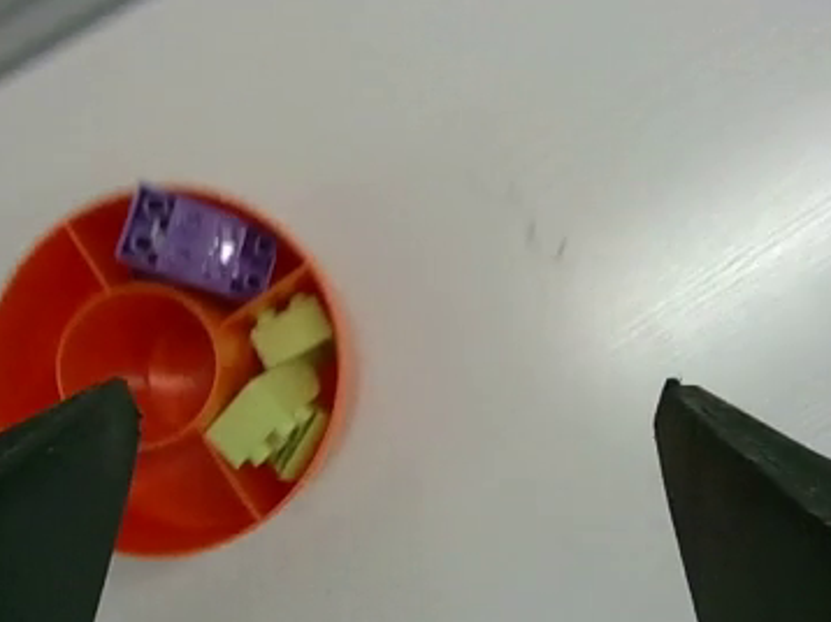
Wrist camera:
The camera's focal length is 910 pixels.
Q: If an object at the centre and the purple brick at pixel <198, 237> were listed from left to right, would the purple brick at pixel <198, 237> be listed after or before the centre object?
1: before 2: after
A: 1: before
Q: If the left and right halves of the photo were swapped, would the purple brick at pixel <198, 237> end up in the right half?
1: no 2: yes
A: 2: yes
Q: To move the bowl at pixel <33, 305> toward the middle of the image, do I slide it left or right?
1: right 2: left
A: 1: right
